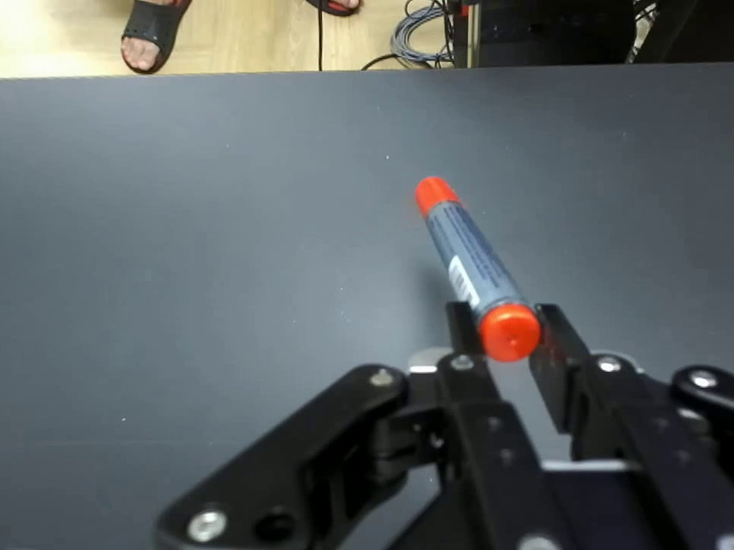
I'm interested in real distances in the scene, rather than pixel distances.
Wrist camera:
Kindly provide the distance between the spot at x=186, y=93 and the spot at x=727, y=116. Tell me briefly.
Somewhere around 35.4 cm.
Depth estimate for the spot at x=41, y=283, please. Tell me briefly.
I'd estimate 35.4 cm.
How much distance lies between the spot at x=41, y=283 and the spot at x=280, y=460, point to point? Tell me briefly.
Estimated: 31.6 cm.
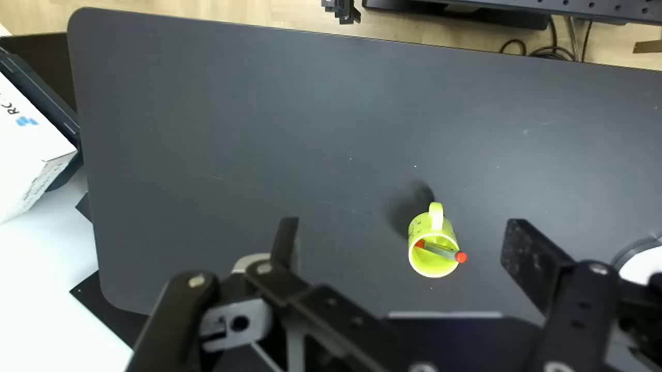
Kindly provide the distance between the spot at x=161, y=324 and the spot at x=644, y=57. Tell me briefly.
Somewhere around 169.1 cm.
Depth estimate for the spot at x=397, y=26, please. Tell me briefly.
I'd estimate 141.5 cm.
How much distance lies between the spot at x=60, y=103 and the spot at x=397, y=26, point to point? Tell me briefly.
Estimated: 113.8 cm.
